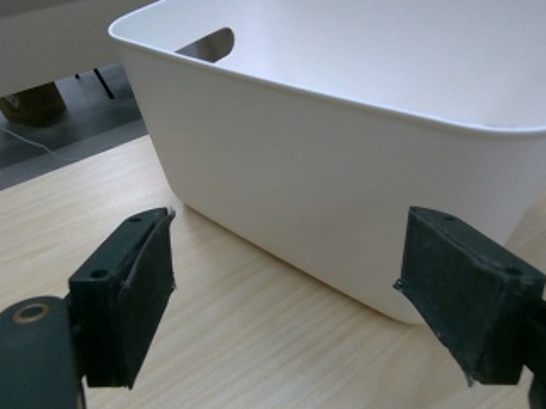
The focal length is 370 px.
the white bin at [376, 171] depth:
0.165 m
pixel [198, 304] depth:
0.254 m
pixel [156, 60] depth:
0.208 m
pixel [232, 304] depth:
0.252 m
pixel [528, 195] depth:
0.155 m
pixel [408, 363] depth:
0.217 m
